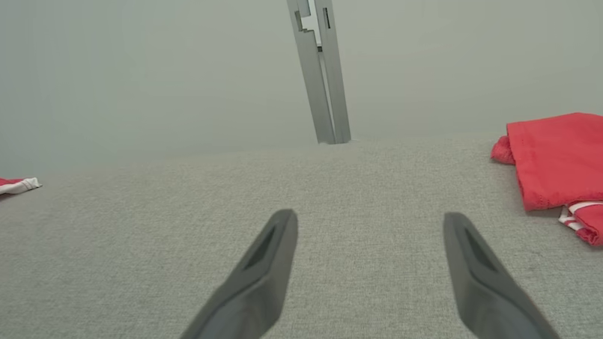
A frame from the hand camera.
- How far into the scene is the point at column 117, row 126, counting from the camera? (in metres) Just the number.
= 0.933
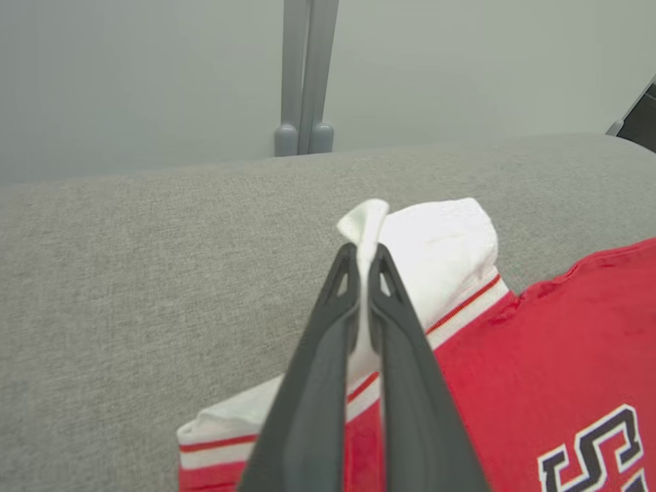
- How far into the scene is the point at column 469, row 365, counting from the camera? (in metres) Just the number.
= 0.171
